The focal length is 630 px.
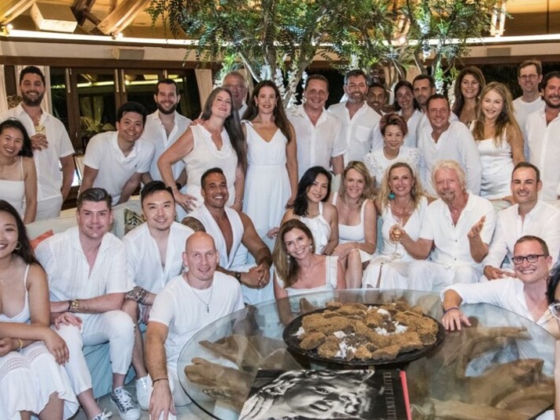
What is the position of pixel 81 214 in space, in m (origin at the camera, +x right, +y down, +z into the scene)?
(-1.11, 0.03, 3.61)

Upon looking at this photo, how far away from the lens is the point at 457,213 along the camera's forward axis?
165 inches

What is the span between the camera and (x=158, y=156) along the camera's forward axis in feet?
17.5

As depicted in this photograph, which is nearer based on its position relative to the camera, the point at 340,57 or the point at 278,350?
the point at 278,350

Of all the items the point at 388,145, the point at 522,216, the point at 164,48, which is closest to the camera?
the point at 522,216

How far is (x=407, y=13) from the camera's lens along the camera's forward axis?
759 centimetres

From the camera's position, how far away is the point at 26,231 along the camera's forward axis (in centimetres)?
329

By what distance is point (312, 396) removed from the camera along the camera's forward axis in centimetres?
205

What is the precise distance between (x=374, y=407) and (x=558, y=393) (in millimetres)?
553

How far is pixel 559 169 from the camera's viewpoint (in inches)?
202

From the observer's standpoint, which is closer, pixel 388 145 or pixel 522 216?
pixel 522 216

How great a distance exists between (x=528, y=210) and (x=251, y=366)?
7.45ft

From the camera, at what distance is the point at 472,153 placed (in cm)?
483

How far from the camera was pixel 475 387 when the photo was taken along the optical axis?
2183 millimetres

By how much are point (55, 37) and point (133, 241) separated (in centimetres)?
872

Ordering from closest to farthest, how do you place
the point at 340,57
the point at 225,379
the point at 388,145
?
the point at 225,379, the point at 388,145, the point at 340,57

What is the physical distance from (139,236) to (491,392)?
245cm

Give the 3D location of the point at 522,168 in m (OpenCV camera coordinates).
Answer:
(1.49, -0.25, 3.80)

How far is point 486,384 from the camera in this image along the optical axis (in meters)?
2.20

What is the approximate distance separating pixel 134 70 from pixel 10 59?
2.80 meters

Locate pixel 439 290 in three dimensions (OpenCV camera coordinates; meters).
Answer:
(1.07, 0.54, 4.20)

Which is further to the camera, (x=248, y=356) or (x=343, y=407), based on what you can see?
(x=248, y=356)

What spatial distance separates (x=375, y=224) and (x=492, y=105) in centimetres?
137
